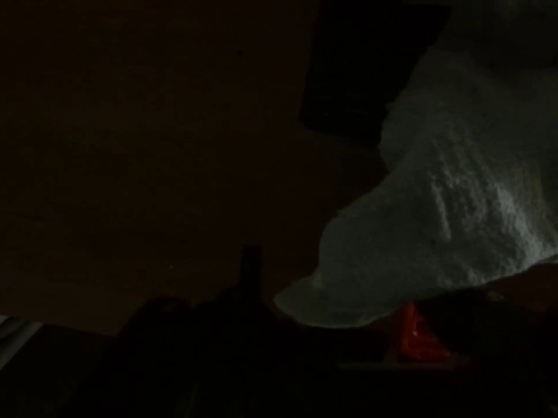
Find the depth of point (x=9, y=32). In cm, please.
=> 28.5 centimeters
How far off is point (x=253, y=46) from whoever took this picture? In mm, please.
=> 270 millimeters
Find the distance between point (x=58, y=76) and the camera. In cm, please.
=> 29.8 centimeters
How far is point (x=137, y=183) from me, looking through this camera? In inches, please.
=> 13.5 inches
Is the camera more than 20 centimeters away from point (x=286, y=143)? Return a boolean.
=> true
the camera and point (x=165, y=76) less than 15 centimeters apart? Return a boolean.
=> false
